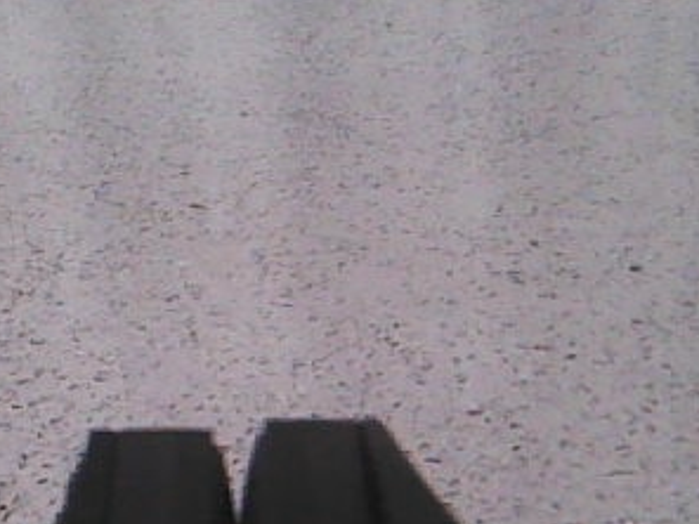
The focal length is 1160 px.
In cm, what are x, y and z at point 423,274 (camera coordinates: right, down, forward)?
(2.0, 0.3, 31.4)

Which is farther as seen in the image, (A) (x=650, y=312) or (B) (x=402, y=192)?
(B) (x=402, y=192)

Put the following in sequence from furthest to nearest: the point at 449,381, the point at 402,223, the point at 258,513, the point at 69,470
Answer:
the point at 402,223 → the point at 449,381 → the point at 69,470 → the point at 258,513

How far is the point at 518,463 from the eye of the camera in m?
0.248

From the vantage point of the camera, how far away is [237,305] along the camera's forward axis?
304 millimetres

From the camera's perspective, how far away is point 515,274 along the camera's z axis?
312 mm

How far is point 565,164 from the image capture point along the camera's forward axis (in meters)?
0.367

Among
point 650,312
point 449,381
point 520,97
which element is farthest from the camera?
point 520,97

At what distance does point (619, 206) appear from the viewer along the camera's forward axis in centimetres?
34.1

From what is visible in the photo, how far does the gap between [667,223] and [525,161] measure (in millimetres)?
54

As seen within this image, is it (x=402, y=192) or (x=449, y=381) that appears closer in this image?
(x=449, y=381)

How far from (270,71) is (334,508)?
1.213ft

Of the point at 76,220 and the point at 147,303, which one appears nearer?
the point at 147,303

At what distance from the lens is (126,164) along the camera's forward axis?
15.15 inches

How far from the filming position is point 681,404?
0.864ft

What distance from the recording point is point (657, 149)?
1.220 feet

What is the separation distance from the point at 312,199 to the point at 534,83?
11.1cm

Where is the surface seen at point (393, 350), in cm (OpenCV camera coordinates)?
(1.0, 2.1, 28.5)

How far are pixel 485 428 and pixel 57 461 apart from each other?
93 millimetres

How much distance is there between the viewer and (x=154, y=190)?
0.366 meters

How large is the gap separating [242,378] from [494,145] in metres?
0.143

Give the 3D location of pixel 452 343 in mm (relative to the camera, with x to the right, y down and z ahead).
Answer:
(24, 19, 286)
